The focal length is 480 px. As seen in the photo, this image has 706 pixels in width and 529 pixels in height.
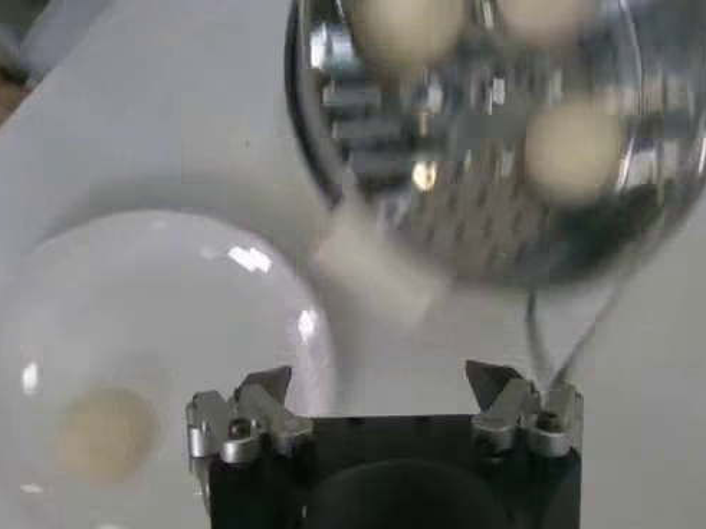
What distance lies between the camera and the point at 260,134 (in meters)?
0.46

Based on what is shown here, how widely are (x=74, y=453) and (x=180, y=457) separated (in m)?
0.09

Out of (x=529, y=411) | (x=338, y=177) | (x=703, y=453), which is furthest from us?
(x=703, y=453)

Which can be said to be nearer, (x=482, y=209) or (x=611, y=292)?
(x=482, y=209)

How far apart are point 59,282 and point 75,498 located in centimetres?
20.0

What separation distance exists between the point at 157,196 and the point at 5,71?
0.77 m

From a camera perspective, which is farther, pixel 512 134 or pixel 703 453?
pixel 703 453

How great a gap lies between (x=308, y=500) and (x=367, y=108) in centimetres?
27.1

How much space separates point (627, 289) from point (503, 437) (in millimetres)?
477

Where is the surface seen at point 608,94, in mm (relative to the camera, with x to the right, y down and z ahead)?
(204, -136, 370)

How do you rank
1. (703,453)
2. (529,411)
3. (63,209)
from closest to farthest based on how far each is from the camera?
1. (529,411)
2. (63,209)
3. (703,453)

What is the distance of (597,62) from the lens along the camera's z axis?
1.210 ft

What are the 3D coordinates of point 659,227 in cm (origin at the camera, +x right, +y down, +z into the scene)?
(20.9, -2.5, 31.4)

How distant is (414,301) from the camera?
0.974 ft

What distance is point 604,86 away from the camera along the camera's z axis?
0.37 m

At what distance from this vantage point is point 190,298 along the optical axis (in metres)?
0.45

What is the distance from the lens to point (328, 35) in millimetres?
324

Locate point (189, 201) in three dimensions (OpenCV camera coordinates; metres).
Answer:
(-0.154, -0.059, 0.453)

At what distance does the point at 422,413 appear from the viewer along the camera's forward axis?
51.3 cm

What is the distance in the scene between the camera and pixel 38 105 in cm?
42.3

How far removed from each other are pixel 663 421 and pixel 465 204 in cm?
40.1

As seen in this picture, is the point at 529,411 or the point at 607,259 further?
the point at 607,259

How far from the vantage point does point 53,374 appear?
16.83 inches
